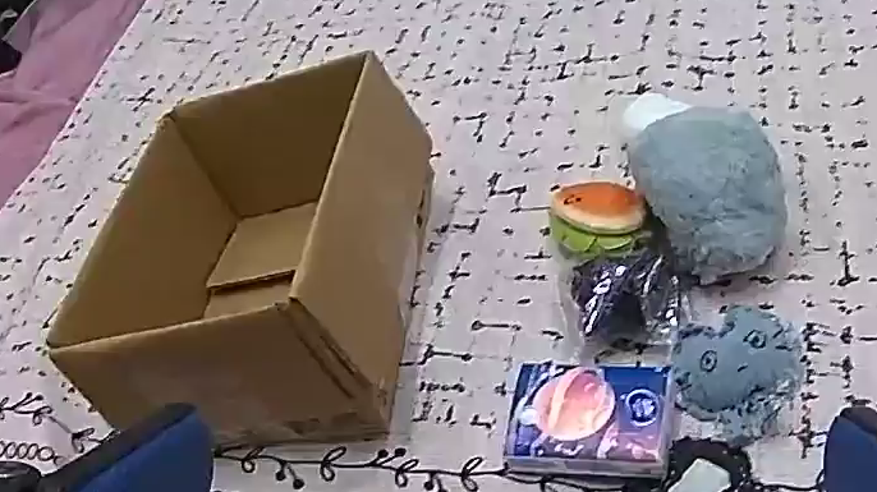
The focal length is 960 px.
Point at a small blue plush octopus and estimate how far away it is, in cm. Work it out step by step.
Position in the image: (739, 368)
Opposite edges: (698, 418), (774, 314)
Size in the image = √((774 - 698)² + (418 - 314)²) = 129 px
Real size ≈ 6.1 cm
Depth = focal length · real size / size in the image = 960 · 6.1 / 129 = 45.4 cm
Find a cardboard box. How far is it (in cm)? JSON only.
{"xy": [248, 276], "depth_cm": 57.2}
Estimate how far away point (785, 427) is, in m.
0.418
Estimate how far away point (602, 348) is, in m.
0.484
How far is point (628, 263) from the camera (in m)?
0.484
